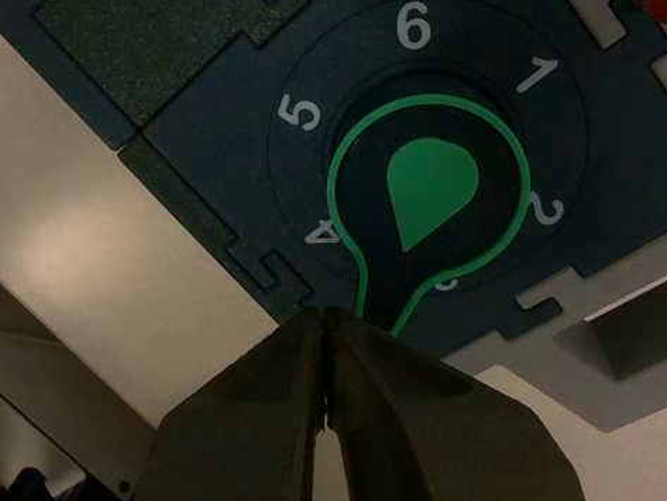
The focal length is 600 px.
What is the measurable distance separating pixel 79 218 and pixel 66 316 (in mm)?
58

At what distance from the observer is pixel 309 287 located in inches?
6.41

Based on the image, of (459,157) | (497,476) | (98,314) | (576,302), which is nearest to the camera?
(497,476)

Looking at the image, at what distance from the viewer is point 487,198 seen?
12.6 centimetres

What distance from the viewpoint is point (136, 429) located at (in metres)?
0.51

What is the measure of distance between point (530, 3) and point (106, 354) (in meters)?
0.26

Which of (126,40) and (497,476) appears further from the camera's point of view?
(126,40)

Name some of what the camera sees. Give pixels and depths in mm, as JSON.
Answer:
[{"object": "knob", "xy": [429, 189], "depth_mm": 127}]

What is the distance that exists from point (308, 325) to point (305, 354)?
15 mm

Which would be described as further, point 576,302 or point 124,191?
point 124,191

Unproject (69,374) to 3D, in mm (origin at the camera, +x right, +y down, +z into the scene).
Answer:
(-219, 103, 484)

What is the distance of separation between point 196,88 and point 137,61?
16mm

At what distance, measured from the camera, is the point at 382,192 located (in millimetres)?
128

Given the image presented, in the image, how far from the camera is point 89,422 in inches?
18.78

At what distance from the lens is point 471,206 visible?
12.8cm

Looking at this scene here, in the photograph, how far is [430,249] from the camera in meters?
0.13

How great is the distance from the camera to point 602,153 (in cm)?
13.9

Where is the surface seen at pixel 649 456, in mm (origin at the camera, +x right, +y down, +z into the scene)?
(143, 94, 287)
